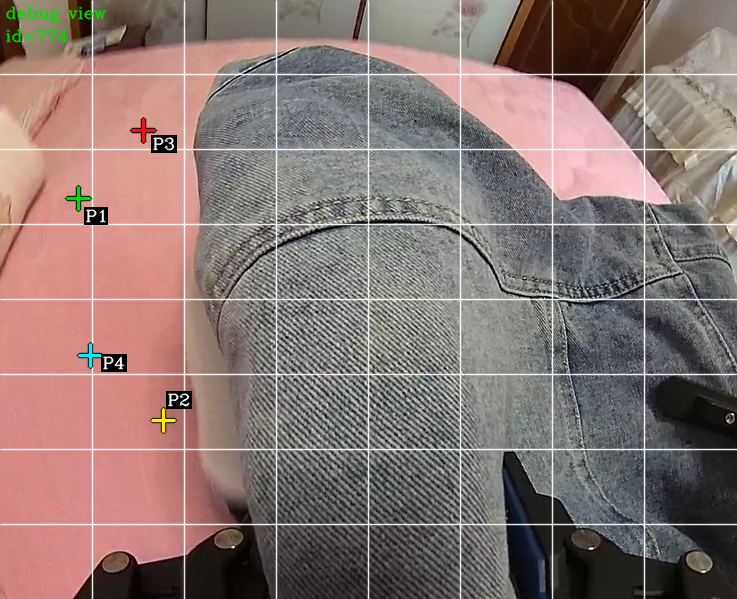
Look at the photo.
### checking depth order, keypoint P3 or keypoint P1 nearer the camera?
Keypoint P1 is nearer the lens.

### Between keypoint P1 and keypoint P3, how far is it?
roughly 0.211 metres

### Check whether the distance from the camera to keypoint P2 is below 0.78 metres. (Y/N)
Y

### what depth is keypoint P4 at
Approximately 0.398 metres.

